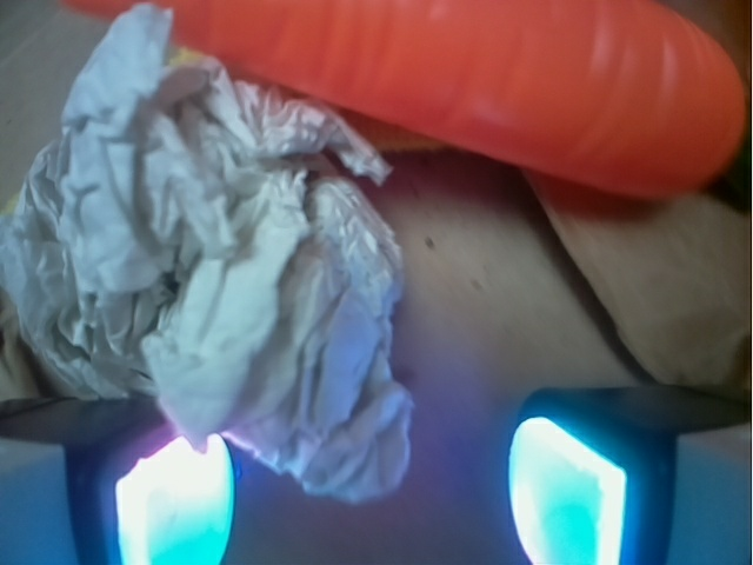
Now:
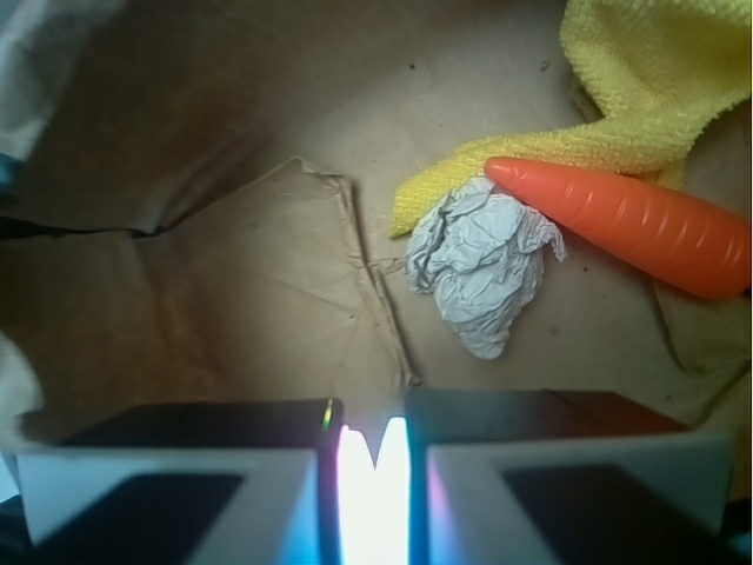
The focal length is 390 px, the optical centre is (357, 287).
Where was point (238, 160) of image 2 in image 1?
out of view
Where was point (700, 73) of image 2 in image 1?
out of view
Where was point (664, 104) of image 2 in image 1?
out of view
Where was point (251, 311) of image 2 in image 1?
out of view
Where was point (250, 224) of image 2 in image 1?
out of view
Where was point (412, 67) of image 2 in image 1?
out of view
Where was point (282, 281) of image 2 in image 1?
out of view
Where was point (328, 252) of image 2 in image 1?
out of view
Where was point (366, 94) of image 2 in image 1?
out of view
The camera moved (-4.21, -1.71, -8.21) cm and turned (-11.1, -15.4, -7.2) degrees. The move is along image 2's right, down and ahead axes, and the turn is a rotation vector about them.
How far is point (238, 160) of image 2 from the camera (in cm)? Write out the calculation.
Same point in image 1: out of view, so can't triangulate
Depth by eye ≈ 16.6 cm
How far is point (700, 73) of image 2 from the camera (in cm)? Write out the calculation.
Same point in image 1: out of view, so can't triangulate
Depth by eye ≈ 9.1 cm
